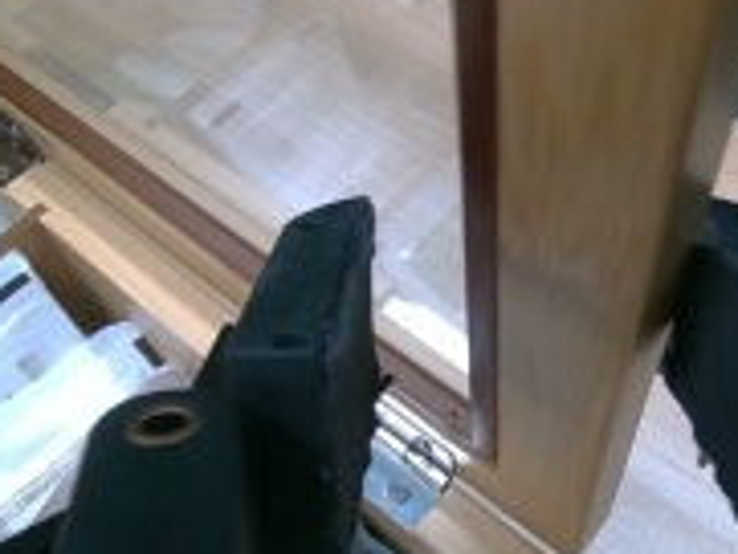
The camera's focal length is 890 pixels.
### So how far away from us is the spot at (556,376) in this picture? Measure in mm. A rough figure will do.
103 mm.

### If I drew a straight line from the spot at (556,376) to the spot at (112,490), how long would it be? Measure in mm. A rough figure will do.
55 mm.

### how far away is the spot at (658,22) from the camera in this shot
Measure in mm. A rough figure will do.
59 mm.

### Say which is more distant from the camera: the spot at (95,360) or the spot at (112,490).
The spot at (95,360).

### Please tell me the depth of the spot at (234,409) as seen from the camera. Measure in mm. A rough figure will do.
73 mm.

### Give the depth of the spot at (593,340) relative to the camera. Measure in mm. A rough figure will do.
92 mm.

